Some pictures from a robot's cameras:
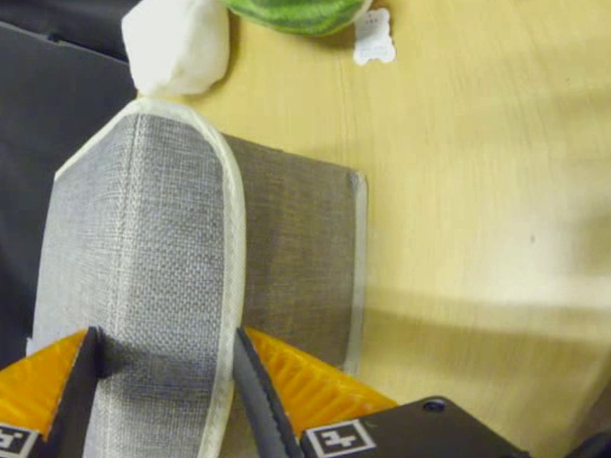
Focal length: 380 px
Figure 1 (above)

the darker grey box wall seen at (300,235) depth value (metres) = 0.204
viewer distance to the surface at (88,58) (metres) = 0.789
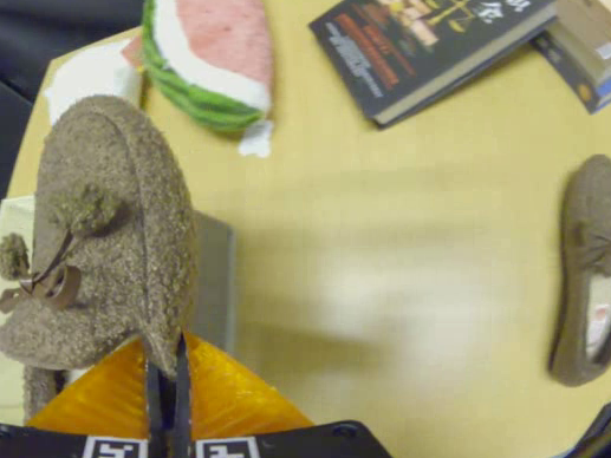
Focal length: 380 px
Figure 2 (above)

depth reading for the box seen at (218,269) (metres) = 0.355
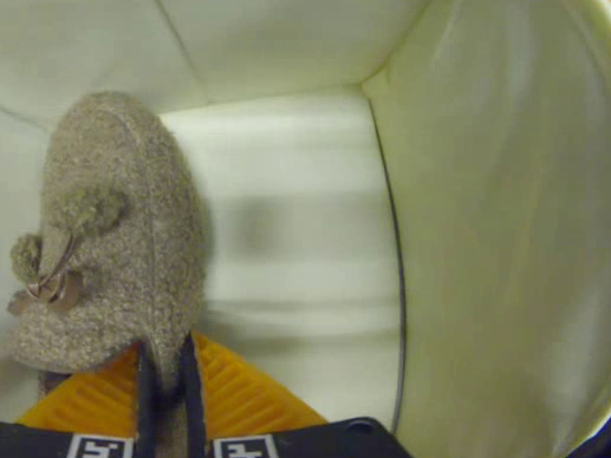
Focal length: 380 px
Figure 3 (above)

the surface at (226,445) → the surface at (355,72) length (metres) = 0.188
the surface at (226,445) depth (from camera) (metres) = 0.072
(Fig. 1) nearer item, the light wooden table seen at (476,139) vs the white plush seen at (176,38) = light wooden table
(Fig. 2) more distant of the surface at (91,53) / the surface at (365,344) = surface at (91,53)
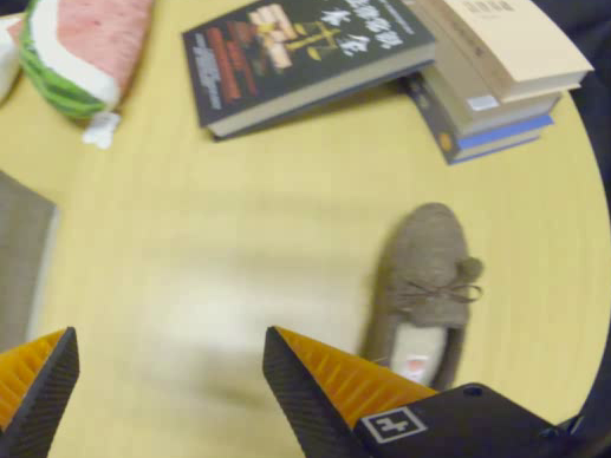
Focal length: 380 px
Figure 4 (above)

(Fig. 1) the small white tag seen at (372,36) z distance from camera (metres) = 0.278
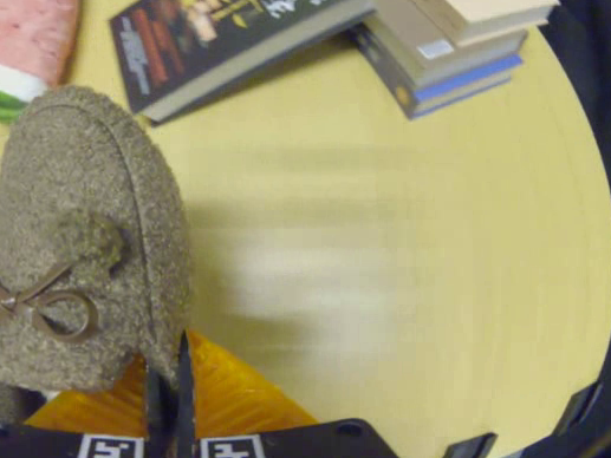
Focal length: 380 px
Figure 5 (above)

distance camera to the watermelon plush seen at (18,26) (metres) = 0.259
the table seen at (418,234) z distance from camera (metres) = 0.350
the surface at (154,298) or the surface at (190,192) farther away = surface at (190,192)
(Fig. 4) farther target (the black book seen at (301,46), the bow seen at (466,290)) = black book
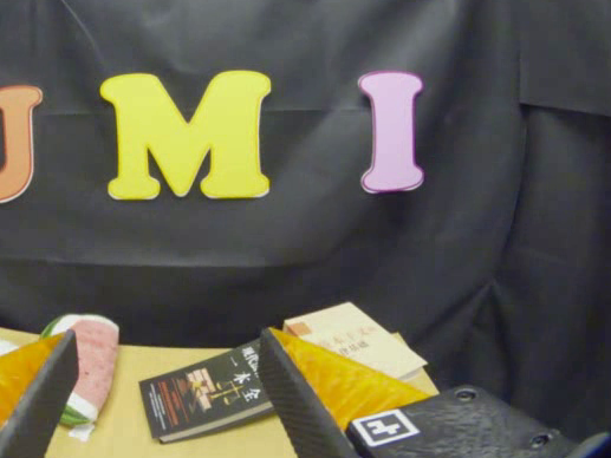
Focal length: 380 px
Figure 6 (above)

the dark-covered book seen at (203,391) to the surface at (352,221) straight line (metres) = 0.533
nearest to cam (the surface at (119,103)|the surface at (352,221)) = surface at (119,103)
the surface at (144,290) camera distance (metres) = 0.838
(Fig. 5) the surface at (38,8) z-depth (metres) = 0.277
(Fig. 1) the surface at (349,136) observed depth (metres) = 0.289
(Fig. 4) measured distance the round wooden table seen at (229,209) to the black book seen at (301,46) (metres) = 0.208
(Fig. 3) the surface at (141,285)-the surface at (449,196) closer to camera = surface at (141,285)
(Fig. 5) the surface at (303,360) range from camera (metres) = 0.309
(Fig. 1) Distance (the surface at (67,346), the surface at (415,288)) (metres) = 0.197
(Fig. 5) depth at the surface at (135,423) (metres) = 0.080
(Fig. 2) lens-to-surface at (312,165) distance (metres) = 0.415
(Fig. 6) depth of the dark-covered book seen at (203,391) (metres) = 0.592
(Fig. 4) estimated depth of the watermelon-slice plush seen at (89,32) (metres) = 0.308
